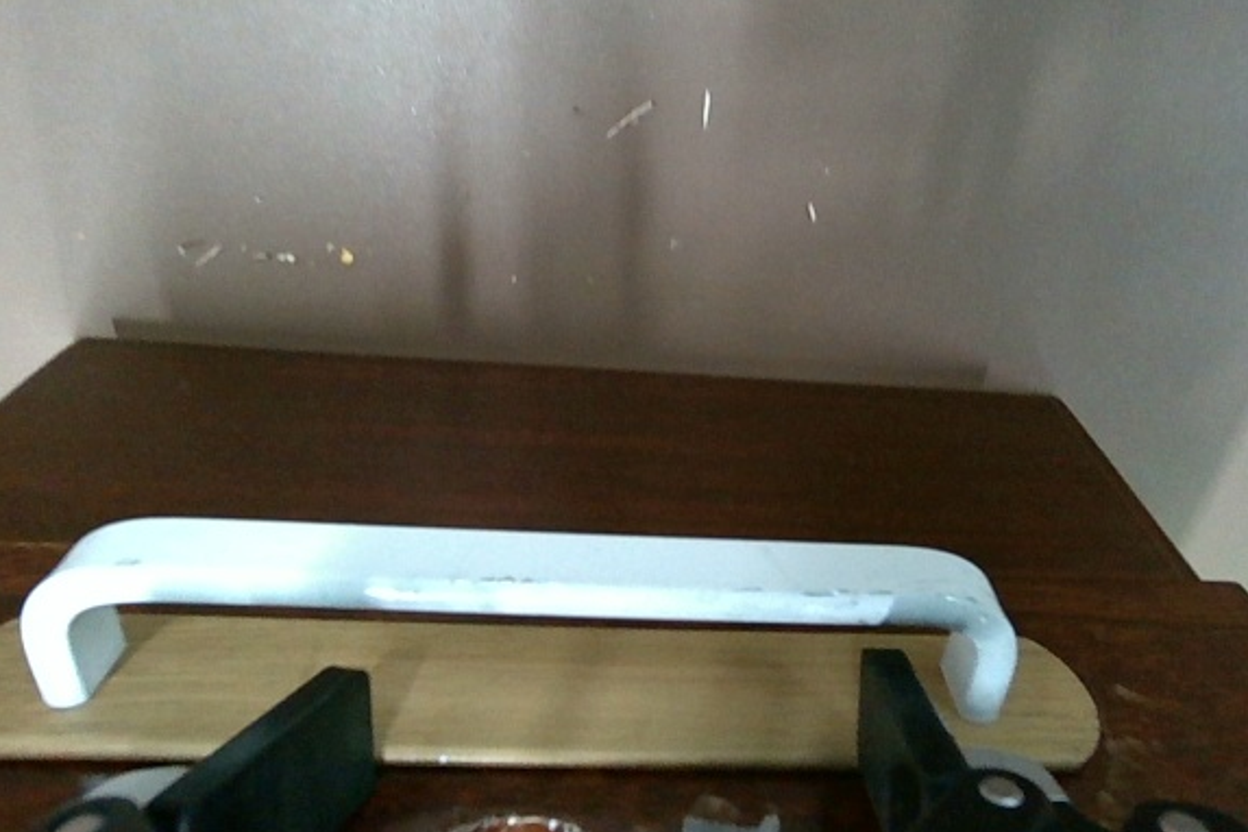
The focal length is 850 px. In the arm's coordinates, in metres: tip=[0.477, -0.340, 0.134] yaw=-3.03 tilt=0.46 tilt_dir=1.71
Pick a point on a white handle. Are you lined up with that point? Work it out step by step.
White handle: at (140, 560)
Where the gripper would land: (613, 672)
Error right in the picture ~ -0.073 m
Error up in the picture ~ 0.042 m
Picture right, in the arm's axes = (cos(yaw), sin(yaw)) = (cos(-3.03), sin(-3.03)) = (-0.994, -0.111)
Picture up, in the arm's axes = (-sin(yaw), cos(yaw)) = (0.111, -0.994)
Move = error right * picture right + error up * picture up = -0.073 * (-0.994, -0.111) + 0.042 * (0.111, -0.994) = (0.077, -0.034) m
Target = tip + move = (0.477, -0.340) + (0.077, -0.034) = (0.554, -0.374) m
Distance to move = sqrt(0.077**2 + (-0.034)**2) = 0.084 m
Lined up (within 0.02 m)? 0.084 >= 0.02, so no
